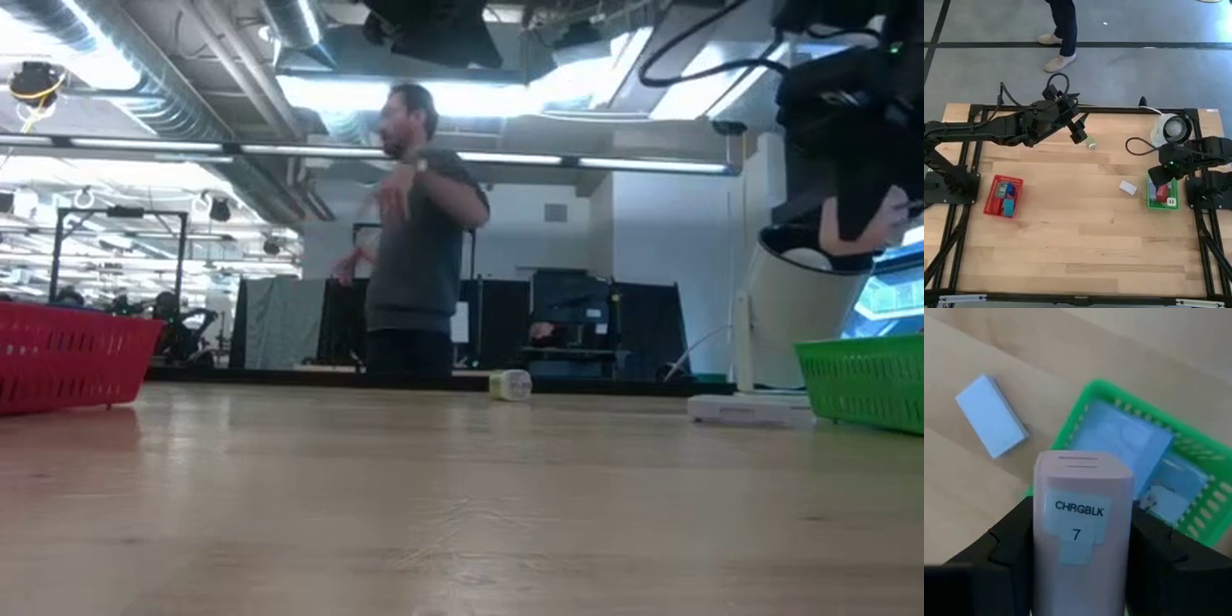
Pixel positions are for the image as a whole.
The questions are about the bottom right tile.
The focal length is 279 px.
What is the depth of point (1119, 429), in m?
0.171
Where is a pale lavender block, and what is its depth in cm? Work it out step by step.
Location: (992, 417)
Endpoints: (971, 383), (1012, 448)
Span in the image = sqrt((1012 - 971)^2 + (448 - 383)^2) = 77 px
True span ≈ 6.4 cm
Distance = focal length * true span / span in the image = 279 * 6.4 / 77 = 23.2 cm
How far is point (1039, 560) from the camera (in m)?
0.073
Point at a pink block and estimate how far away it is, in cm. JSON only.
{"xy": [1081, 525], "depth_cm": 7.1}
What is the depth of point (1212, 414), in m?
0.204
